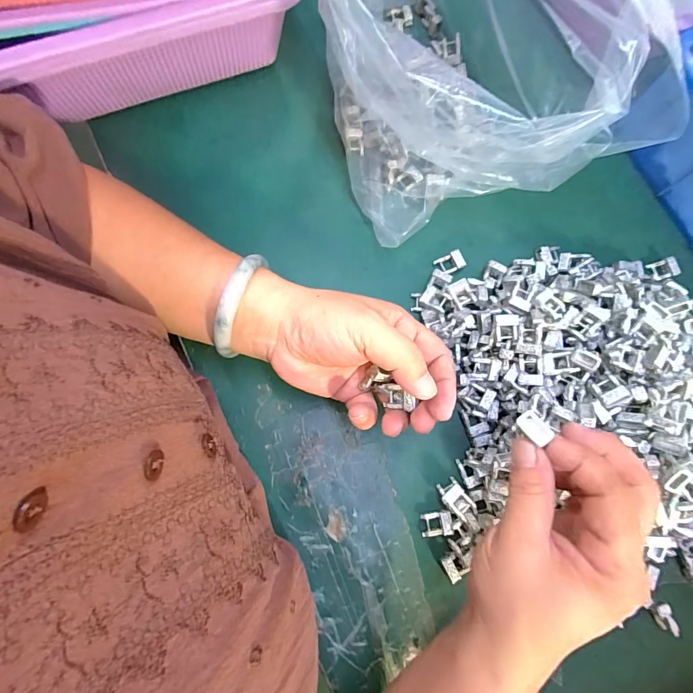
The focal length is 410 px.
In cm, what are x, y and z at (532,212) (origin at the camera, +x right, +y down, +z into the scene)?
(16.5, -11.9, 36.4)

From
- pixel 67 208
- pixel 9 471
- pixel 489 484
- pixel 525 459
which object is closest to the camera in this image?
pixel 9 471

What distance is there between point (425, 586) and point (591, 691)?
0.439 feet

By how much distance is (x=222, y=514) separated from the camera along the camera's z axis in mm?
197

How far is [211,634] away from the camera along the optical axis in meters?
0.163

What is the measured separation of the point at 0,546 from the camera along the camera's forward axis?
12.6 cm

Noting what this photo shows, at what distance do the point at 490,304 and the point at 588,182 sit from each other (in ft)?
0.558

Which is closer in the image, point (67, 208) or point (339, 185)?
point (67, 208)

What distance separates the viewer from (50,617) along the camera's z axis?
0.130 metres

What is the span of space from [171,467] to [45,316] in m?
0.081

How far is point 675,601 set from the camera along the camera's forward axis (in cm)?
30.4

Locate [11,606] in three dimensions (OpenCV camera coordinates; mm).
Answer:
(-102, 79, 125)

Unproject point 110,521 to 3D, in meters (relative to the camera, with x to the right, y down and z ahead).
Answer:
(-0.087, 0.065, 0.151)

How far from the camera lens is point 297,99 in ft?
1.218

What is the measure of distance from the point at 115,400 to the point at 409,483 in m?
0.217

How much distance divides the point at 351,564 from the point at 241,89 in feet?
1.334

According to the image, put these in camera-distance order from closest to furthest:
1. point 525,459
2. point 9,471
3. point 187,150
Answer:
point 9,471 < point 525,459 < point 187,150

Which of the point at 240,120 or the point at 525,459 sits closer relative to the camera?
the point at 525,459

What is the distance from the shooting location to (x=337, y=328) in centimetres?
21.9

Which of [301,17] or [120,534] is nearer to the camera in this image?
[120,534]

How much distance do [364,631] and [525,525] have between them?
163 millimetres

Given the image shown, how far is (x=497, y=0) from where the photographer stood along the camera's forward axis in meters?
0.314

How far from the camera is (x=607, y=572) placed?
17.8cm
